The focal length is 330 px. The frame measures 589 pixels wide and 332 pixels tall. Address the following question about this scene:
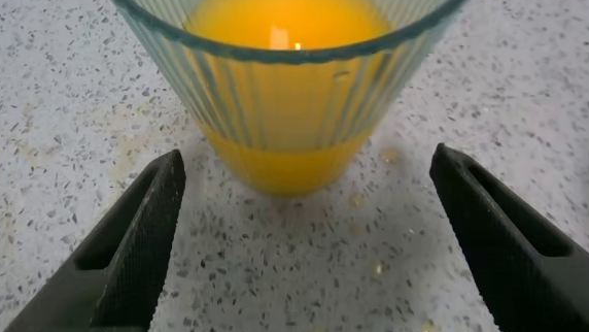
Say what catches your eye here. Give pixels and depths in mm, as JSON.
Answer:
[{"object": "ribbed cup", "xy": [289, 101], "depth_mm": 70}]

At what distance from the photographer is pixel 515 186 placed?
160mm

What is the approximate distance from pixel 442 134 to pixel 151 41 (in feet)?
0.48

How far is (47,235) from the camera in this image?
0.15 metres

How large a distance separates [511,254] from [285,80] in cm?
6.7

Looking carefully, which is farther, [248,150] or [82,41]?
[82,41]

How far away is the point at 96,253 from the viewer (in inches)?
3.03

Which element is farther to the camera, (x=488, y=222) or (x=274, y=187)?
(x=274, y=187)

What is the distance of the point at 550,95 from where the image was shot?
179mm

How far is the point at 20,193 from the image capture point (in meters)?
0.15

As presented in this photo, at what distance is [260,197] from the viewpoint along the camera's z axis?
155 millimetres

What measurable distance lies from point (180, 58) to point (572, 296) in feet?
0.29

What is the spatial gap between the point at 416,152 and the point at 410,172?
12 millimetres

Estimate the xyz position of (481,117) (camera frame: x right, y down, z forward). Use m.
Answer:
(0.096, -0.025, 0.173)

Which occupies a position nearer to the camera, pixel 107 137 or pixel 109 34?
pixel 107 137

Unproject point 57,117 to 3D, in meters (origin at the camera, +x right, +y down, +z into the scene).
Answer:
(-0.124, -0.026, 0.169)

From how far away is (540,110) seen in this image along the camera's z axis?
17.5 cm

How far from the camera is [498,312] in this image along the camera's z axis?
84 mm
